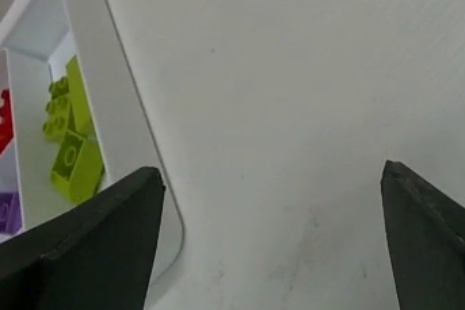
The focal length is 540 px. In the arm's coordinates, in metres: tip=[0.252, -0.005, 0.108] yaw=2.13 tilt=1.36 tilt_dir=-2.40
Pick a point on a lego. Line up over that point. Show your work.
Lego: at (77, 169)
Where the gripper would land: (428, 225)
Error right in the image ≈ -0.227 m
Error up in the image ≈ 0.062 m
Image right, in the arm's axes = (cos(yaw), sin(yaw)) = (cos(2.13), sin(2.13)) = (-0.531, 0.848)
Image up, in the arm's axes = (-sin(yaw), cos(yaw)) = (-0.848, -0.531)
Move = error right × image right + error up × image up = -0.227 × (-0.531, 0.848) + 0.062 × (-0.848, -0.531) = (0.068, -0.225) m
New position = tip + move = (0.252, -0.005) + (0.068, -0.225) = (0.320, -0.230) m
Length of the move = √(0.068² + (-0.225)²) = 0.235 m
Lined up before moving (within 0.02 m)? 0.235 ≥ 0.02, so no
